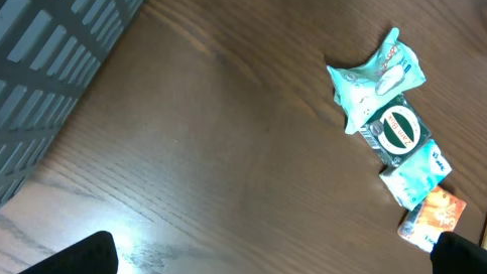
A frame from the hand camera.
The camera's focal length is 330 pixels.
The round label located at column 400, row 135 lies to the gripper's right.
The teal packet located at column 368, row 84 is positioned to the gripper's right.
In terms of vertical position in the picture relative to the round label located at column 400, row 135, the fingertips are further down.
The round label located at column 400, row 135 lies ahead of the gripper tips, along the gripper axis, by 26.8 cm.
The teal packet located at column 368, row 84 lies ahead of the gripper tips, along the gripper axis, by 27.3 cm.
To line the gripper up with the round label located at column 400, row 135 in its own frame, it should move 14.8 cm right and 9.3 cm down.
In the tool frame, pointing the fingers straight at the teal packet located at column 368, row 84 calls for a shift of 10.5 cm right and 3.3 cm down.
